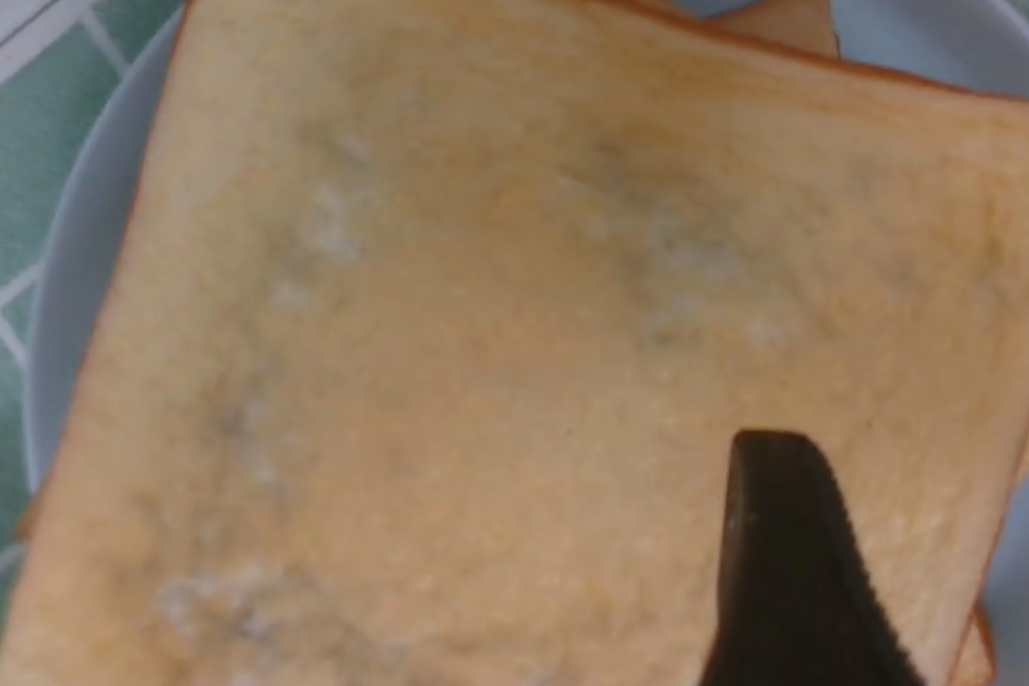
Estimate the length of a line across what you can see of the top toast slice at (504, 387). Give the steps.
Real span ≈ 12.6 cm
Edges: (113, 282), (999, 521)
Span in pixels = √((999 − 113)² + (521 − 282)²) = 918 px
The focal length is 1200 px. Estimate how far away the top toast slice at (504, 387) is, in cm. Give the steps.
Distance from the camera = focal length × real span ÷ span in pixels = 1200 × 12.6 ÷ 918 = 16.5 cm
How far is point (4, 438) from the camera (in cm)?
23.1
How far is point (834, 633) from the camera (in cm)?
8.4
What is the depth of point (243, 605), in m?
0.17
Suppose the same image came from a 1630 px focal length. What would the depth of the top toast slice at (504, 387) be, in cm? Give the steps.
Distance from the camera = focal length × real span ÷ span in pixels = 1630 × 12.6 ÷ 918 = 22.4 cm
